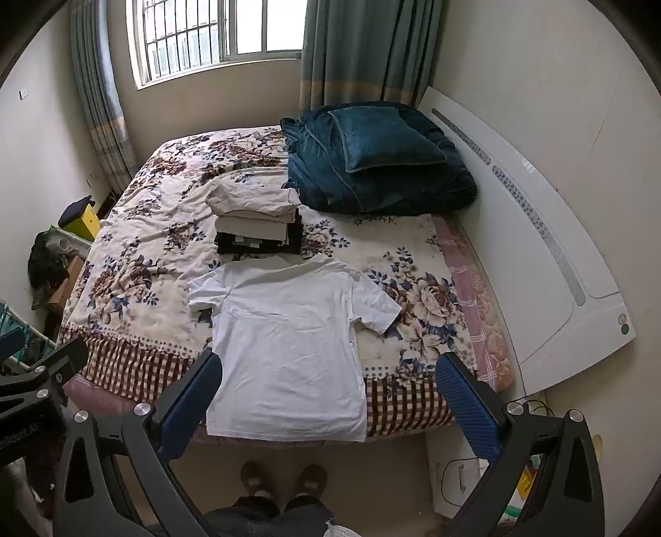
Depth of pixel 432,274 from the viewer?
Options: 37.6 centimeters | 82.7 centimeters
82.7 centimeters
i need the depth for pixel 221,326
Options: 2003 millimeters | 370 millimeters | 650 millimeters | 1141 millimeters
650 millimeters
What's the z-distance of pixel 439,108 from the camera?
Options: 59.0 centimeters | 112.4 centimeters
112.4 centimeters
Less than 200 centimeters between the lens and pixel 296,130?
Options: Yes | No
Yes
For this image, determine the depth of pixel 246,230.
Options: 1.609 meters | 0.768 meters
0.768 meters
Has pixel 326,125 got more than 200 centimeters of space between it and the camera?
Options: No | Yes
No
